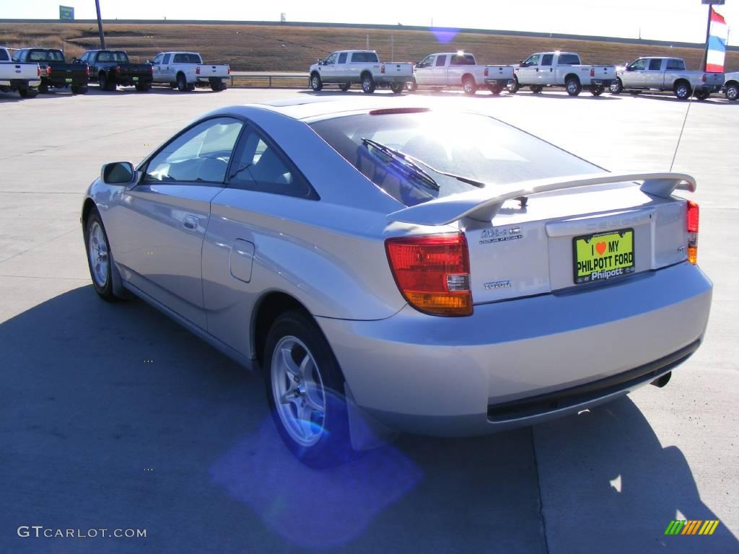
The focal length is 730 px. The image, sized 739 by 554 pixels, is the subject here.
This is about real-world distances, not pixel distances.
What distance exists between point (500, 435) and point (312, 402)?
38.8 inches

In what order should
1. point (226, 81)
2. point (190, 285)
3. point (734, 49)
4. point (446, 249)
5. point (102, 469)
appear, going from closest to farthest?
point (446, 249) < point (102, 469) < point (190, 285) < point (226, 81) < point (734, 49)

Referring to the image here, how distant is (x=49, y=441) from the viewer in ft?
11.8

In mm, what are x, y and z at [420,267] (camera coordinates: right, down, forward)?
(191, -37, 2746)

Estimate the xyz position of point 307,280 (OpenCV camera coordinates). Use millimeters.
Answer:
(-260, 14, 3041)

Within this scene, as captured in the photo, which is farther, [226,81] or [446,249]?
[226,81]

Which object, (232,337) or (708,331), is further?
(708,331)

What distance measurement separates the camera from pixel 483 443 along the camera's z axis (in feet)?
11.7

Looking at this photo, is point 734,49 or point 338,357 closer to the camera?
point 338,357

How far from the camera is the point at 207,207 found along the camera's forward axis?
12.7 feet

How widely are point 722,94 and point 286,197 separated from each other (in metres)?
39.2

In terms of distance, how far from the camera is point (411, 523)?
2.95 meters

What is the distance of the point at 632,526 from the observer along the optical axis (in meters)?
2.89

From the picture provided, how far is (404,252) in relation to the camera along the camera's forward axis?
2758mm

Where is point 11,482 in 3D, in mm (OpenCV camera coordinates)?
(-1590, 916, 3252)

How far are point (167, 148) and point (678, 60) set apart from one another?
3235 centimetres

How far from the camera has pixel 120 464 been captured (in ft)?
11.1

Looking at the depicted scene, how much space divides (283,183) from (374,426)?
124 cm

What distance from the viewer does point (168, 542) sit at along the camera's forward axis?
112 inches

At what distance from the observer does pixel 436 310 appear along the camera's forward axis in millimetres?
2736

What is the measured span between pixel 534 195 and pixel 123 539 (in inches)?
84.9

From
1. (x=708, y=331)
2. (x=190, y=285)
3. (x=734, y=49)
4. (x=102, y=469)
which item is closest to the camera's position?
(x=102, y=469)

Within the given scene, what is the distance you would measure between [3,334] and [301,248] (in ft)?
9.53
